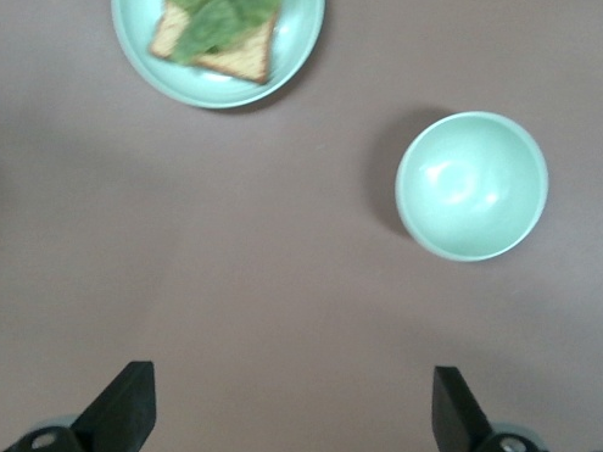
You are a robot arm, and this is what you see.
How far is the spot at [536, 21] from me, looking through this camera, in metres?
approx. 0.449 m
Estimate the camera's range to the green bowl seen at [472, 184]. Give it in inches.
approx. 18.2 in
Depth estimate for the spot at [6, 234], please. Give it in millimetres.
approx. 513 mm
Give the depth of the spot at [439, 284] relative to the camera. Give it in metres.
approx. 0.490 m
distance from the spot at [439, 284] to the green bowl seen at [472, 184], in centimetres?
approx. 10.9 cm
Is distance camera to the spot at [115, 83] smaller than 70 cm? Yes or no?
yes
